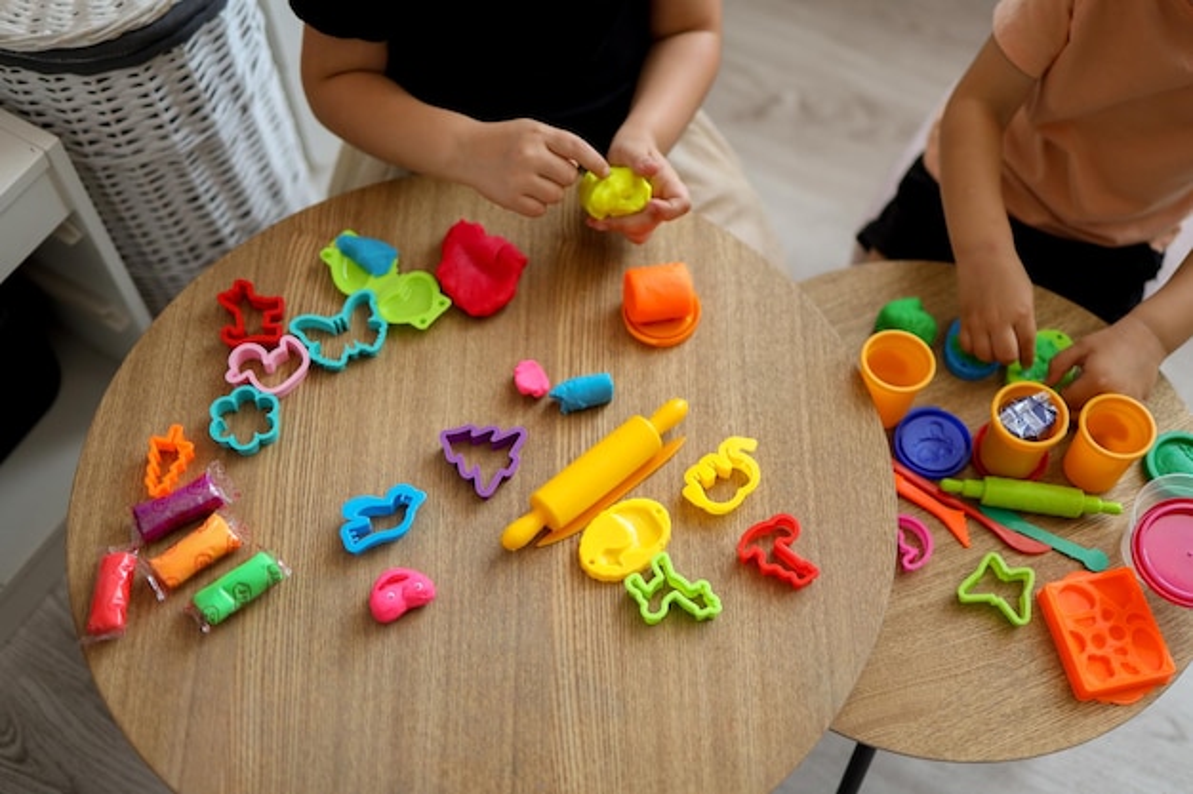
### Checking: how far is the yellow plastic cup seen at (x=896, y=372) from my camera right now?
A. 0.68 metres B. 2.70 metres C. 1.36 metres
C. 1.36 metres

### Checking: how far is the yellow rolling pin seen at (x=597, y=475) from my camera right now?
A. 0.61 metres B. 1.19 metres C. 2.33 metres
B. 1.19 metres

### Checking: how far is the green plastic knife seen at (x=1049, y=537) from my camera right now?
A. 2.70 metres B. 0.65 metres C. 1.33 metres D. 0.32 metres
C. 1.33 metres

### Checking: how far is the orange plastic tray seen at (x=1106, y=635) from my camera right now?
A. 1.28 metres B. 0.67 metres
A. 1.28 metres

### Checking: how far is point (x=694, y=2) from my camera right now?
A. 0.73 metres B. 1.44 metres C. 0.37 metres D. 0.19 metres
B. 1.44 metres

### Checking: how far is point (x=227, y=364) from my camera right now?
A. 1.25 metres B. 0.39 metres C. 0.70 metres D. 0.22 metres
A. 1.25 metres

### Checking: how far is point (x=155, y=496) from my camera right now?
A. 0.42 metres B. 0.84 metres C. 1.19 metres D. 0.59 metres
C. 1.19 metres

